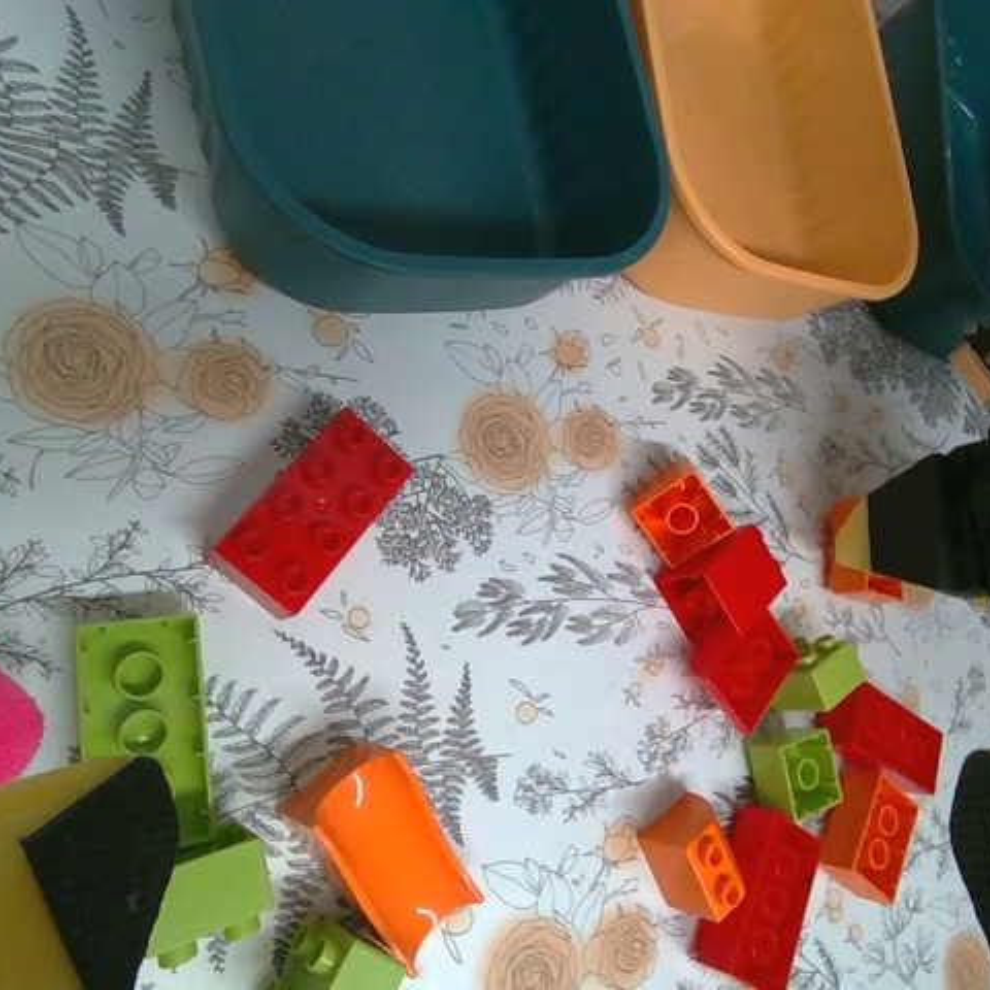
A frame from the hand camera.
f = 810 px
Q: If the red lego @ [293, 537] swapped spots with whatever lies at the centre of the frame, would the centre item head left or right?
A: left
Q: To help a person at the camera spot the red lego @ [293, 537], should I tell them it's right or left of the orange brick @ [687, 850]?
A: left
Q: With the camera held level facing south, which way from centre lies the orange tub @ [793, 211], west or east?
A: west
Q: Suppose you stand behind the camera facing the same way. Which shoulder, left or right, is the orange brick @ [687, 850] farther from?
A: left
